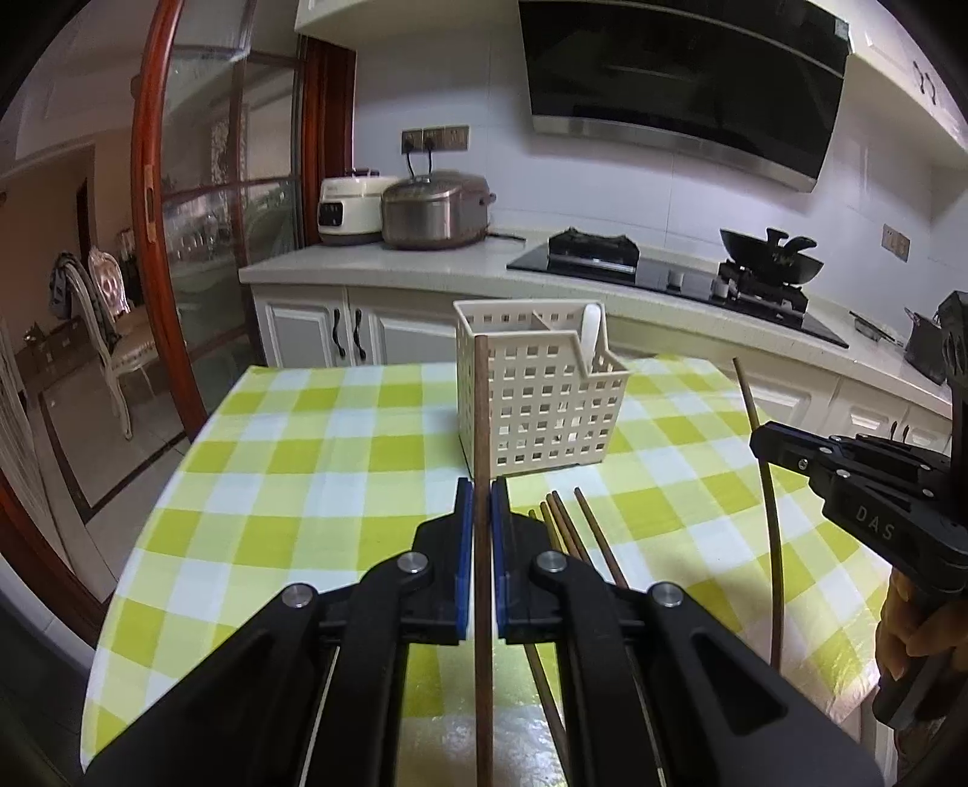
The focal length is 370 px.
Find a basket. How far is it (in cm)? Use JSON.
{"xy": [552, 408], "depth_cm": 31.4}
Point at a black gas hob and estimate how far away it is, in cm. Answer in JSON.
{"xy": [616, 263], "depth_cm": 77.9}
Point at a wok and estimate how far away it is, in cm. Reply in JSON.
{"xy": [774, 263], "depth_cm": 60.7}
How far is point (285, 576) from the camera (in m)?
0.236
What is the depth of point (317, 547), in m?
0.264
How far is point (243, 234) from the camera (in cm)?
98.2
